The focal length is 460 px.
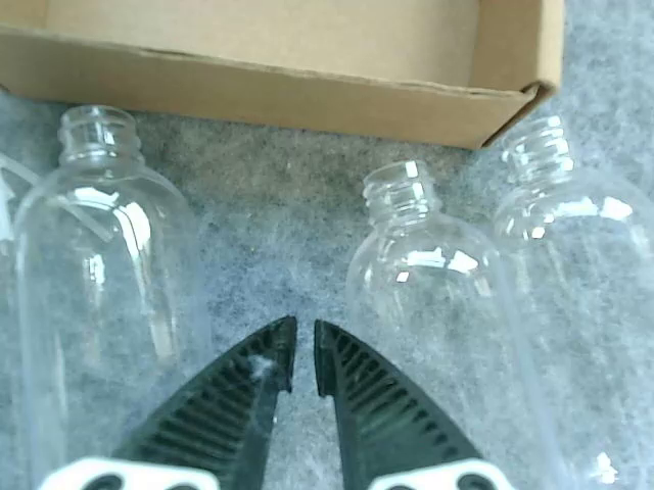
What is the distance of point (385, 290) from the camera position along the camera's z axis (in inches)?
5.52

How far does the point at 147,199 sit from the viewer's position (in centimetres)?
14.0

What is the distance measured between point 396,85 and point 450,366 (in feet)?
0.269

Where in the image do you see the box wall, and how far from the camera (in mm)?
(287, 92), 120 mm

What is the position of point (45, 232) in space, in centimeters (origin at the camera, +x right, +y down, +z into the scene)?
(-8.6, -0.4, 13.6)

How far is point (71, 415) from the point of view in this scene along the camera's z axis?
5.08 inches

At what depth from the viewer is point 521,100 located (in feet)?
0.374

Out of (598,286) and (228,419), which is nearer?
(228,419)

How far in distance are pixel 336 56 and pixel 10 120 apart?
10.3cm

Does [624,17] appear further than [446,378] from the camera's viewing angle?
Yes

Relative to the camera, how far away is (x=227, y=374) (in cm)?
9.9

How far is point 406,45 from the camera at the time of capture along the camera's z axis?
15.3 cm

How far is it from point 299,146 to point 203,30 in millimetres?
50

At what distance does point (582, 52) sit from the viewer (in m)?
0.156

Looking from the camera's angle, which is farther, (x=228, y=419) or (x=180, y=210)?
(x=180, y=210)

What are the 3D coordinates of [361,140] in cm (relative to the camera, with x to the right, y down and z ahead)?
(0.7, -3.4, 14.7)

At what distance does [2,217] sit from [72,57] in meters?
0.054

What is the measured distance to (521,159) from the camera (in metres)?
0.149
